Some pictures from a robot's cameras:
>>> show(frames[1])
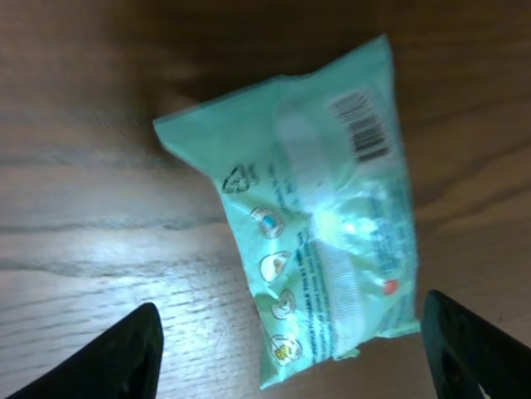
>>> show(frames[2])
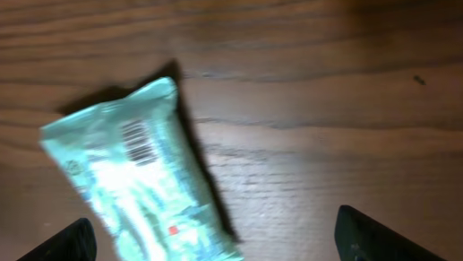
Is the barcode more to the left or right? Left.
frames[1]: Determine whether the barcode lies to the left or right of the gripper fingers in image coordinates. Right.
